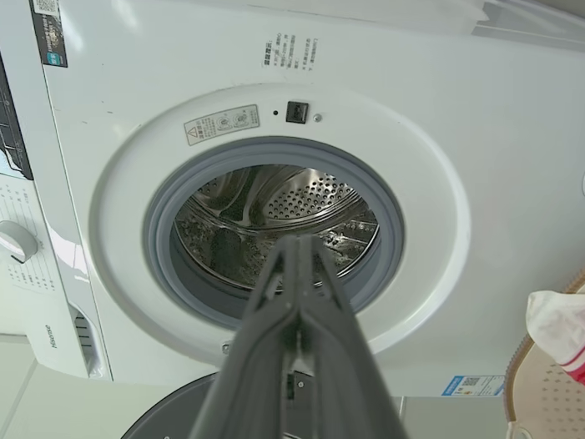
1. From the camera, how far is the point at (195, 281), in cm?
Roughly 63cm.
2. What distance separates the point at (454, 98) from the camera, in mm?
Roughly 414mm.
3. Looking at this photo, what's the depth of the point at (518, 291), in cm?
Roughly 59cm.
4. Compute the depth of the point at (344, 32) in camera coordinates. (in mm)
Roughly 373mm.
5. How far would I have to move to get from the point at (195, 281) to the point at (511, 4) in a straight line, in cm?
Roughly 71cm.
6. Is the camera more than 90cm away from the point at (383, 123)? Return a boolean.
False
